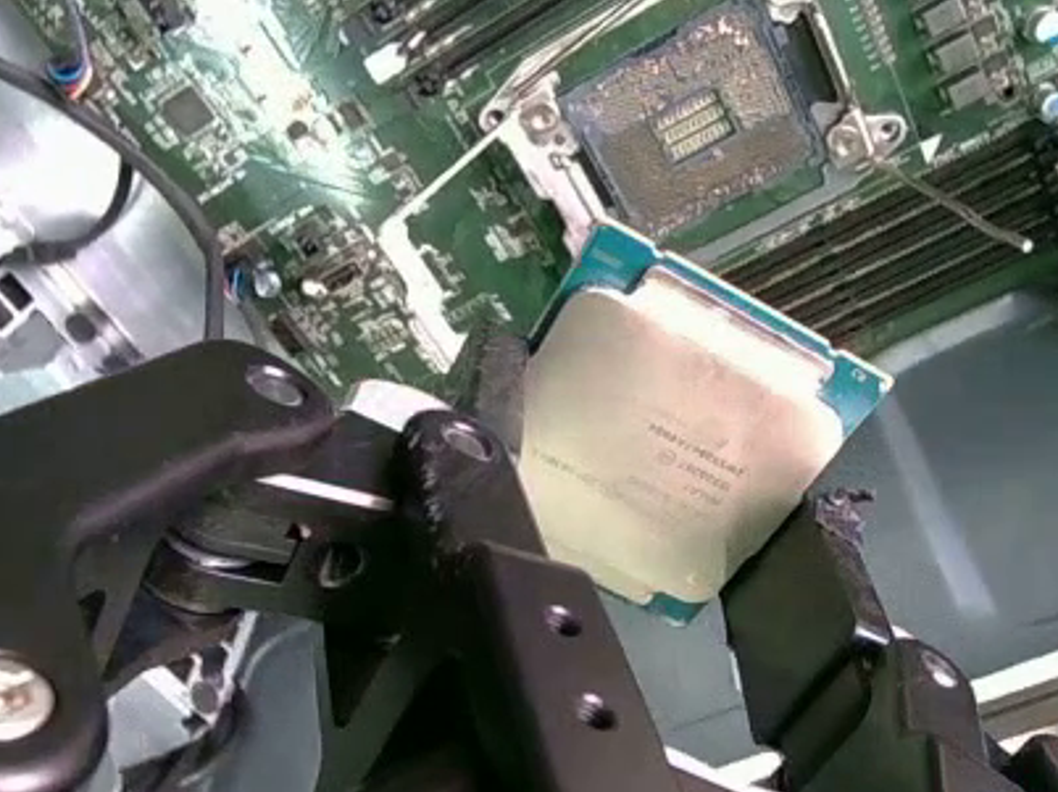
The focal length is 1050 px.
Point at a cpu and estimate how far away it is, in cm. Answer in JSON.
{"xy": [688, 448], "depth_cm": 14.3}
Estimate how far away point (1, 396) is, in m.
0.25
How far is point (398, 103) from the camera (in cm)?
28.7
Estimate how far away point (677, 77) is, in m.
0.28
